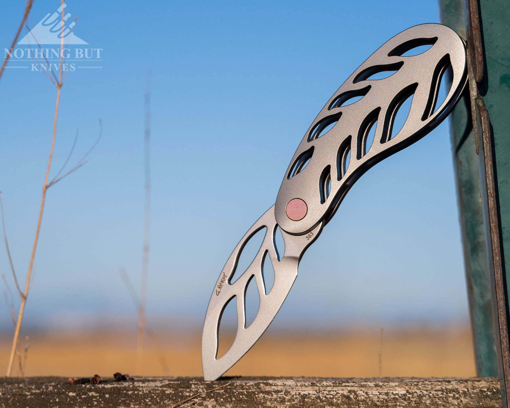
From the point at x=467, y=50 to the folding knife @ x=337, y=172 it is 2.6 in.
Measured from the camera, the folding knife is 10.5 in away.
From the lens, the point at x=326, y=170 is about 10.7 in away.
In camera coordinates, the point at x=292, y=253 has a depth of 10.8 in.
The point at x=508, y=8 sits 9.8 in from the camera.
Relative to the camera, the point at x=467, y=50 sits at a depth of 10.1 in.
